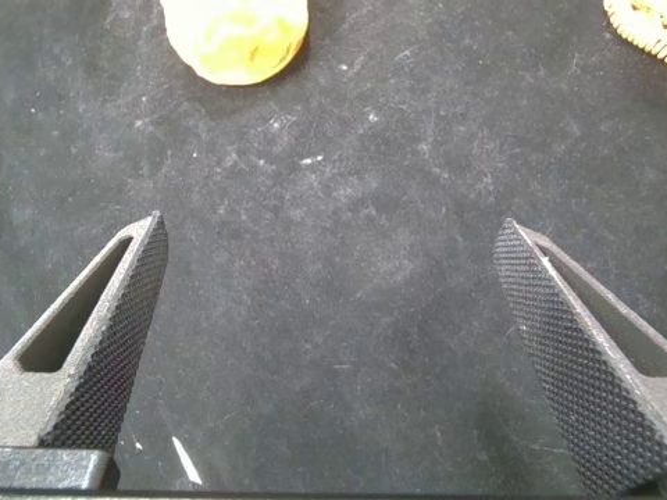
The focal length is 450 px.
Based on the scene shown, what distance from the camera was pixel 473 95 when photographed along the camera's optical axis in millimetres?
219

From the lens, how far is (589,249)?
0.187m

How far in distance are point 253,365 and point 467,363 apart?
3.46 inches

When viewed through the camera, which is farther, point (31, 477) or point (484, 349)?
point (484, 349)

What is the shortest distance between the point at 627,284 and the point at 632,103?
0.082 meters

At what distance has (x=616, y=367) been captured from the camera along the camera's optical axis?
81mm

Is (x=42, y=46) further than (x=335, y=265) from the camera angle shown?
Yes

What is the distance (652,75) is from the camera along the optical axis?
20.7cm

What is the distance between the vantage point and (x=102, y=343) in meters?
0.083

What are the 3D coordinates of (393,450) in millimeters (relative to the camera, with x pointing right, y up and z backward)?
(23, -77, -174)

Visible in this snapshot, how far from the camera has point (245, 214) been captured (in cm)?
21.9

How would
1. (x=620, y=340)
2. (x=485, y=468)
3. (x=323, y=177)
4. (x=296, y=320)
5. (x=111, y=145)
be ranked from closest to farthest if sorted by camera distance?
(x=620, y=340), (x=485, y=468), (x=296, y=320), (x=323, y=177), (x=111, y=145)

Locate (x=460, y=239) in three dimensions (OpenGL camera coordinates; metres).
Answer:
(0.054, 0.004, -0.197)

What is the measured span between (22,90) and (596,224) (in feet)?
1.106

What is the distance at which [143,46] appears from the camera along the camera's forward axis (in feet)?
0.895

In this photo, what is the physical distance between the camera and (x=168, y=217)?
8.93 inches

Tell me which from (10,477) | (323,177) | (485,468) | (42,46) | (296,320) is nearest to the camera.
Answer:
(10,477)

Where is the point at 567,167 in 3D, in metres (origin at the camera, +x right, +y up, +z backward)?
(0.099, 0.035, -0.200)

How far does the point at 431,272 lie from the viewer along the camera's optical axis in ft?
0.637

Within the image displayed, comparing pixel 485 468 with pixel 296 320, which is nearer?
pixel 485 468

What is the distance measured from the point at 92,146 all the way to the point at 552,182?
0.793 feet

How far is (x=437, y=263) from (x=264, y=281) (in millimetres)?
76

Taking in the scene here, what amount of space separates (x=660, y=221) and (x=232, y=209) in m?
0.182
